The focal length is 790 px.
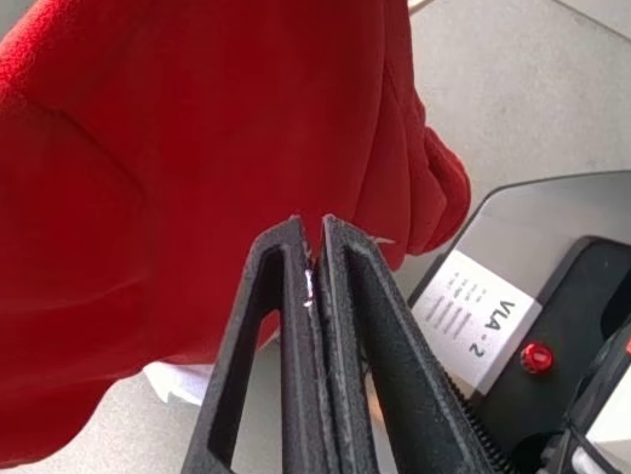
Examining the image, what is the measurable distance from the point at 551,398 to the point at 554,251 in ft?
0.462

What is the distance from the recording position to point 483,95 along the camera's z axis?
111.0 centimetres

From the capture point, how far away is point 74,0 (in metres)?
0.166

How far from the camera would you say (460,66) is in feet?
3.685

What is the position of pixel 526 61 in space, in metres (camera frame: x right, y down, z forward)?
(0.285, -0.239, 1.123)

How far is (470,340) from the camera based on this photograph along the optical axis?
760 millimetres

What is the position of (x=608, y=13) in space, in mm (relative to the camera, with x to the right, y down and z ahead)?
(400, -306, 1143)

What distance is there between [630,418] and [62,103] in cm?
42.1

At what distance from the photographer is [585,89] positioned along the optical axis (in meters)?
1.110

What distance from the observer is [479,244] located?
0.789 metres

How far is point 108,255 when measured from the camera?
0.200 meters

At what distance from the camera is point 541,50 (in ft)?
3.698

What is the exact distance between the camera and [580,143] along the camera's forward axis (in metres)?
1.088

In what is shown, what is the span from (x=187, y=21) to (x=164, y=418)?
0.884 metres

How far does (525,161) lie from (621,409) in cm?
61.1

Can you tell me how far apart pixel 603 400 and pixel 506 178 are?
560mm

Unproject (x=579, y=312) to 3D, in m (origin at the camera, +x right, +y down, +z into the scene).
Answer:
(0.248, 0.072, 0.771)
